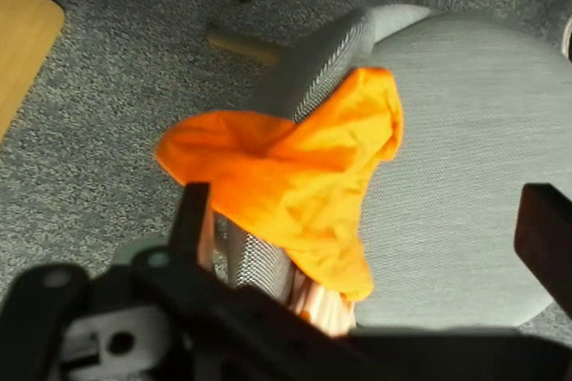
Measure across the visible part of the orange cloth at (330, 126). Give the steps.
Physical span ≈ 13.9 cm
Edge pixels: (252, 234), (374, 67)
Span in the image = √((374 − 252)² + (234 − 67)²) = 207 px
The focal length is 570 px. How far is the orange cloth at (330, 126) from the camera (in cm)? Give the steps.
Distance from the camera = focal length × physical span / span in the image = 570 × 13.9 / 207 = 38.3 cm
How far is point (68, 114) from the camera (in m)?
1.133
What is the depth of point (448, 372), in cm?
8.7
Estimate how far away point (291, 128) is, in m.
0.368
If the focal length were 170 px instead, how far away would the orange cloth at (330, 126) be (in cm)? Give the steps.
Distance from the camera = focal length × physical span / span in the image = 170 × 13.9 / 207 = 11.4 cm
